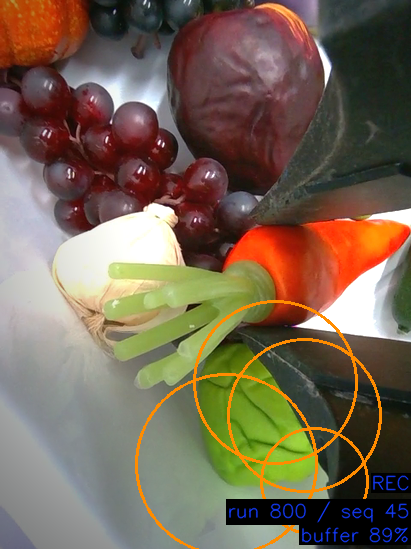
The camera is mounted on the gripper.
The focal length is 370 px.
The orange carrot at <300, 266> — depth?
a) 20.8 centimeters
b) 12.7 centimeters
b) 12.7 centimeters
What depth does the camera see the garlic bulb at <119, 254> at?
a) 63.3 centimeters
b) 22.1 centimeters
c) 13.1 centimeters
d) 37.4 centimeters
c) 13.1 centimeters
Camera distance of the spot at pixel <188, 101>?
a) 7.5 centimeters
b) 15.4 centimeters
b) 15.4 centimeters
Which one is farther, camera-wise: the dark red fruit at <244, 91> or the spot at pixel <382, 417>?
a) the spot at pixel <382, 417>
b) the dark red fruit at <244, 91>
b) the dark red fruit at <244, 91>
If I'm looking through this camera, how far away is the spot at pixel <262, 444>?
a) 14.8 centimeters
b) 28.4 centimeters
a) 14.8 centimeters
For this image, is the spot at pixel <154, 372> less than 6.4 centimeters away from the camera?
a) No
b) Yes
a) No
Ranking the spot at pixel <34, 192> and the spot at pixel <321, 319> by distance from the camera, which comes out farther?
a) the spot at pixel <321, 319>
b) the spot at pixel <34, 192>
a) the spot at pixel <321, 319>
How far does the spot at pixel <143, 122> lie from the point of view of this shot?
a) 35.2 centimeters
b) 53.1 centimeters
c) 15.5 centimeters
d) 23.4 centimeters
c) 15.5 centimeters
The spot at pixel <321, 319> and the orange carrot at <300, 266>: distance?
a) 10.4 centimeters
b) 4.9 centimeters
a) 10.4 centimeters
